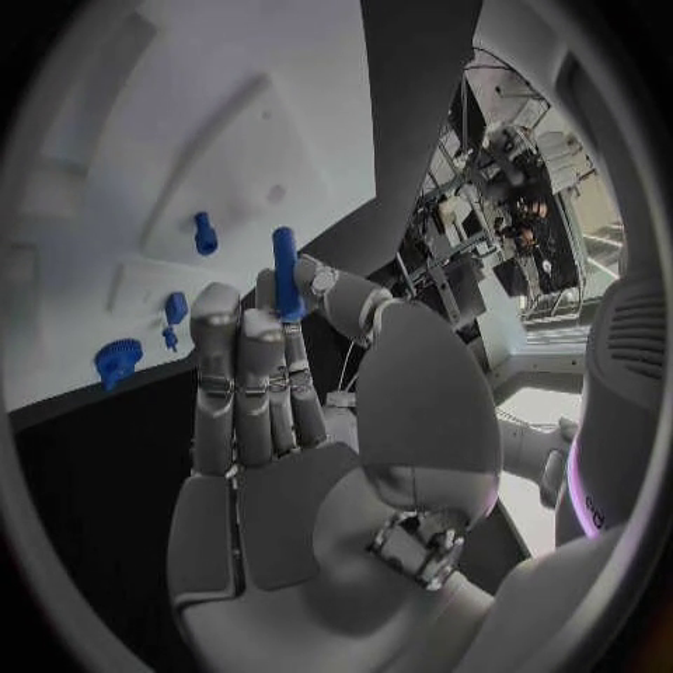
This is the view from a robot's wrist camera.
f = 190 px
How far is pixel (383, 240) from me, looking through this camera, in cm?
About 37.2 centimeters
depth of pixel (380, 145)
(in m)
About 0.127 meters
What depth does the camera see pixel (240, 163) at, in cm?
About 8.1 centimeters
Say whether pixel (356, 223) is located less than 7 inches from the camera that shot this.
No
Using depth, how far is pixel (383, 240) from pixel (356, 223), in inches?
About 6.0 inches
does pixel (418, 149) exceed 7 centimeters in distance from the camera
Yes
